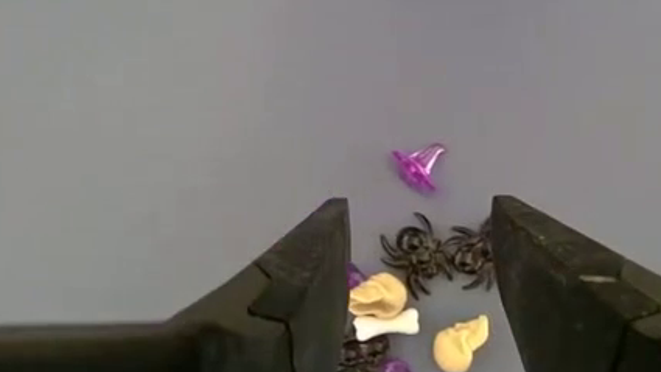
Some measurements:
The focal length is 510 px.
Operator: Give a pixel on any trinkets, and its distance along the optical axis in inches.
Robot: (384,327), 8 in
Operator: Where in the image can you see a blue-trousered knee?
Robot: No blue-trousered knee in view, so I can't say.
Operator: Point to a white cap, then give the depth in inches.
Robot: I can't tell, because I don't see any white cap.
